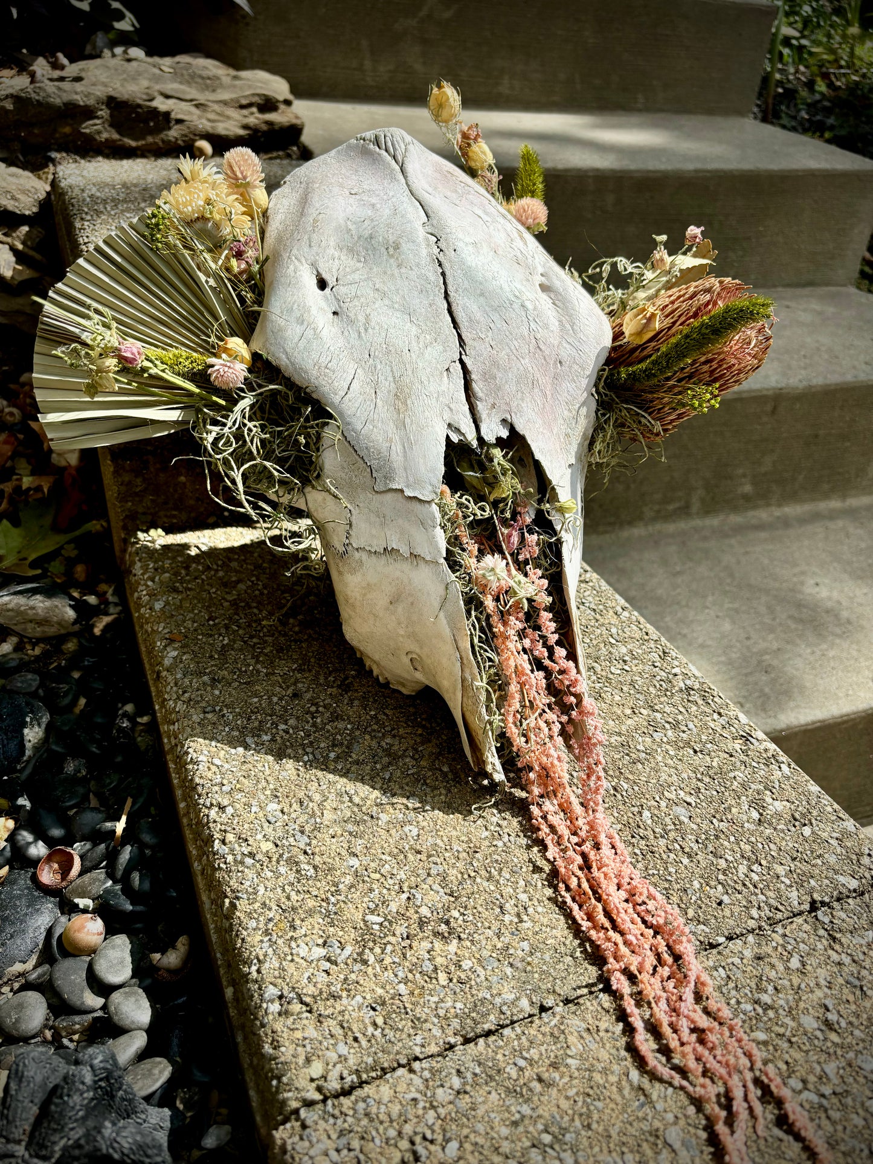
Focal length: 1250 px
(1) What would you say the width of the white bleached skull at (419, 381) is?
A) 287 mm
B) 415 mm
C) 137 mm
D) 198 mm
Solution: D
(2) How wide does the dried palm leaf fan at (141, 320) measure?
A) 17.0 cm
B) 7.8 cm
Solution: A
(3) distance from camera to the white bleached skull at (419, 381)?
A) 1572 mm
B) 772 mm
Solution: B
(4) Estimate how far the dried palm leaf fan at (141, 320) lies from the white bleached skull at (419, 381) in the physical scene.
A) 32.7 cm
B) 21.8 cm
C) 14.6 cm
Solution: B
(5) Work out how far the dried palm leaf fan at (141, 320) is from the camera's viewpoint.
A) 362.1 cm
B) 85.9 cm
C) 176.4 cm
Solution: B
